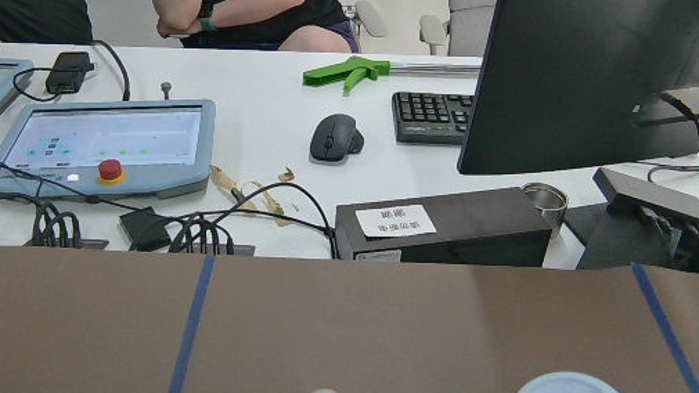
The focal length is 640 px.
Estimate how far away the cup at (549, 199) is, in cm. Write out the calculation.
Real span: about 5.5 cm
Edge pixels: (537, 182), (564, 219)
Apparent span = sqrt((564 - 537)^2 + (219 - 182)^2) = 46 px
Distance = focal length * real span / apparent span = 640 * 5.5 / 46 = 76.5 cm
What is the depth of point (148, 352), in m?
0.51
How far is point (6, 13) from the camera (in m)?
1.55
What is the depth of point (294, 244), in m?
0.78
